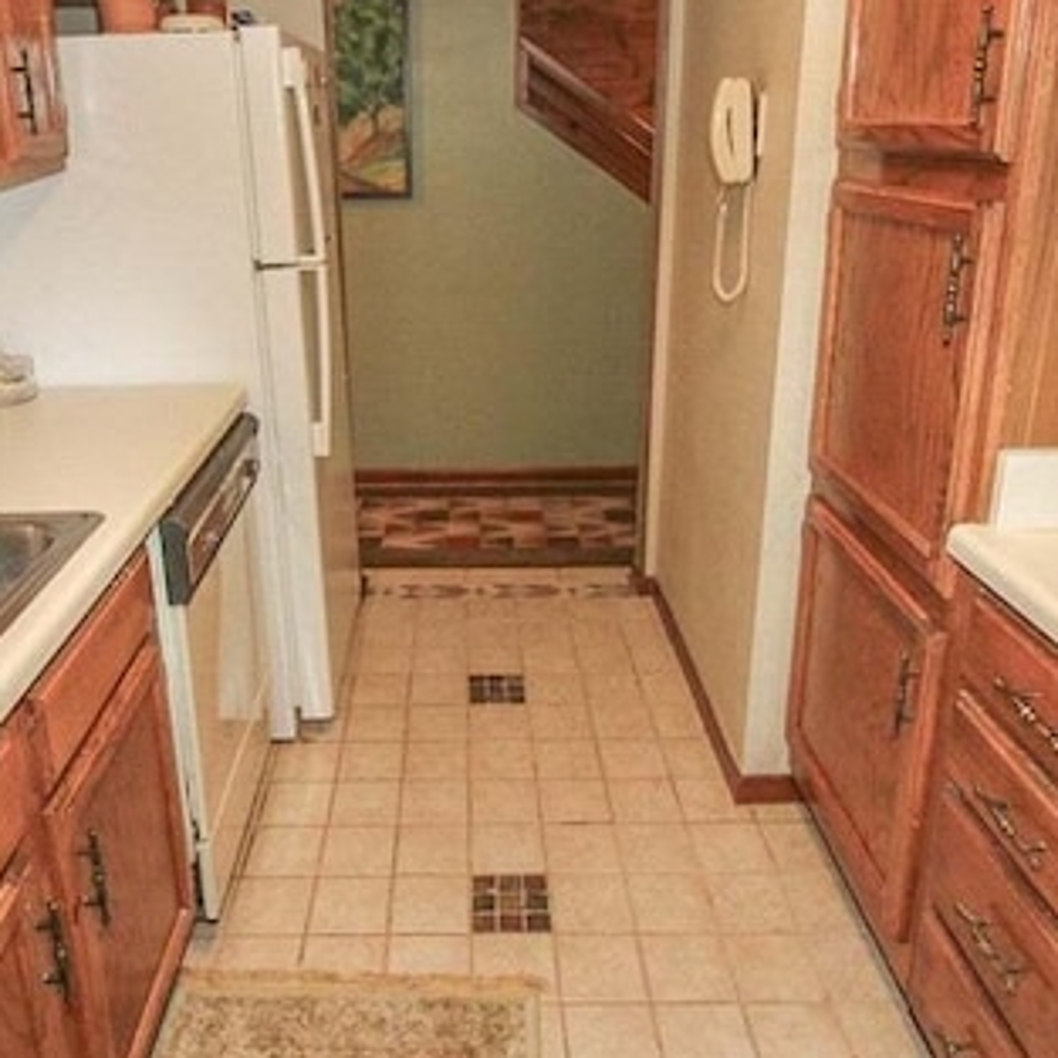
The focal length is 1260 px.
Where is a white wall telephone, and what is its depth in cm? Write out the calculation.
Position in the image: (731, 177)
Endpoints: (728, 302), (735, 79)
Span in the image = √((735 − 728)² + (302 − 79)²) = 223 px
True span ≈ 40.9 cm
Depth = focal length × true span ÷ span in the image = 1260 × 40.9 ÷ 223 = 231.1 cm
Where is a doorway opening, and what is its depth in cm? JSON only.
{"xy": [501, 204], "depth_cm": 406.9}
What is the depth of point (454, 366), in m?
4.206
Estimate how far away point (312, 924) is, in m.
2.131
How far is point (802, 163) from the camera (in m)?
2.071
